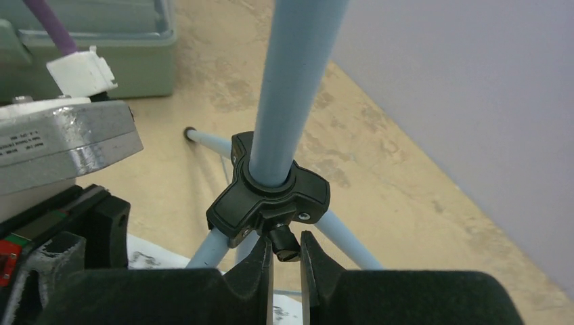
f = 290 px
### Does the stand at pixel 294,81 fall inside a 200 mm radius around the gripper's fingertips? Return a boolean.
true

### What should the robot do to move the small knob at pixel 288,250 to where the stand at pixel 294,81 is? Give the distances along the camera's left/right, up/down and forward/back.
right 3 mm, up 63 mm and back 37 mm

